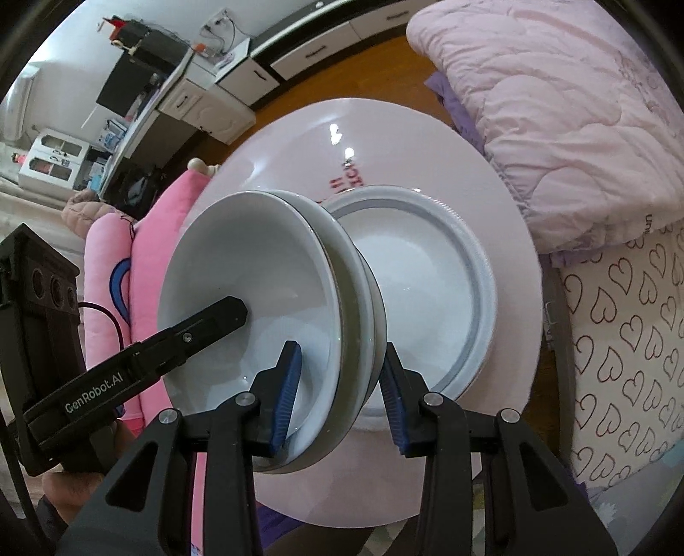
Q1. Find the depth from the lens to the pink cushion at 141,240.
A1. 89.8cm

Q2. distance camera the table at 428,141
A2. 23.3cm

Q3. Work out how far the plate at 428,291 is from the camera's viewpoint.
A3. 19.9cm

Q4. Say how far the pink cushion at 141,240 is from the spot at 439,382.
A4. 119.9cm

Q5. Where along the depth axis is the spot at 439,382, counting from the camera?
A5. 17.1cm

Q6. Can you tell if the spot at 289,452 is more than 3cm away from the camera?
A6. yes

